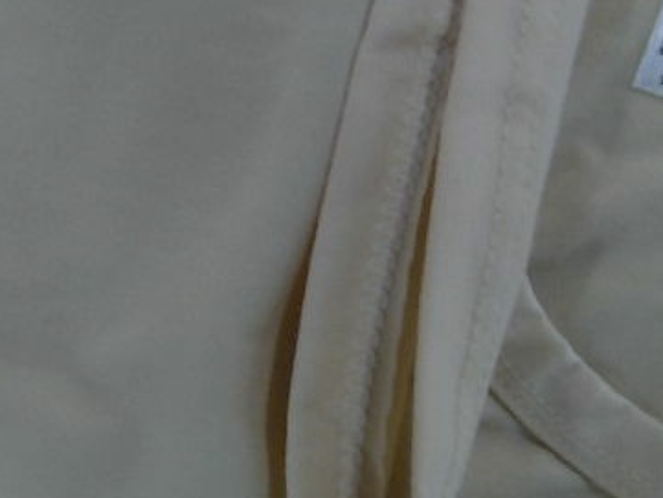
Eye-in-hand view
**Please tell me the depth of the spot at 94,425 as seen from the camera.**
16.6 cm

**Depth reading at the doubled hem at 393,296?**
16.4 cm

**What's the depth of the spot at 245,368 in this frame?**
16.9 cm

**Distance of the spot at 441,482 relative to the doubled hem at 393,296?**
3.6 cm

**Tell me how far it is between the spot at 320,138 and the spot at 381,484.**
6.9 cm

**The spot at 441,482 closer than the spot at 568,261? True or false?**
true

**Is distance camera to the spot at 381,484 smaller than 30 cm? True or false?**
true

